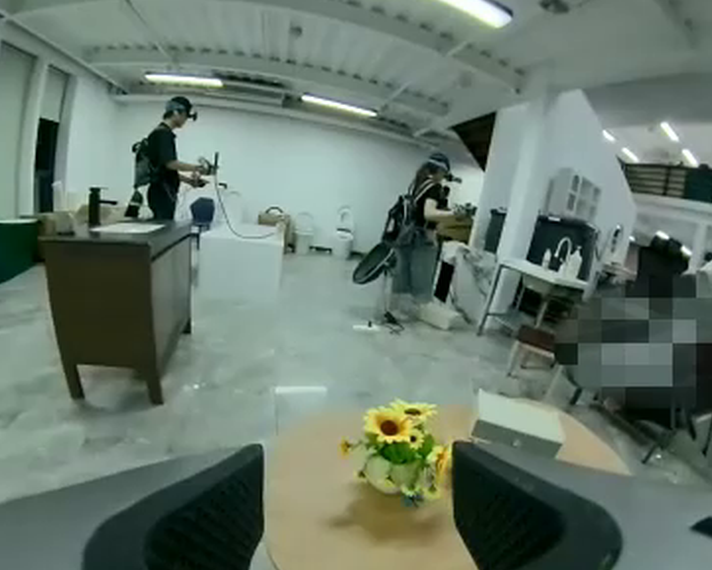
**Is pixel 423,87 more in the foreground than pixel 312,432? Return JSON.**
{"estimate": false}

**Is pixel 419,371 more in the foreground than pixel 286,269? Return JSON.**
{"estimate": true}

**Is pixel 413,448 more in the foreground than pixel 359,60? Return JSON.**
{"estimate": true}

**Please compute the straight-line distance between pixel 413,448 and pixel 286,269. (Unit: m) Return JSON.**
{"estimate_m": 3.8}

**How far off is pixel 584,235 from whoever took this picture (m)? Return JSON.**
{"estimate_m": 2.4}

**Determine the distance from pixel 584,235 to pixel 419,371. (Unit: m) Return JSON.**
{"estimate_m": 2.1}

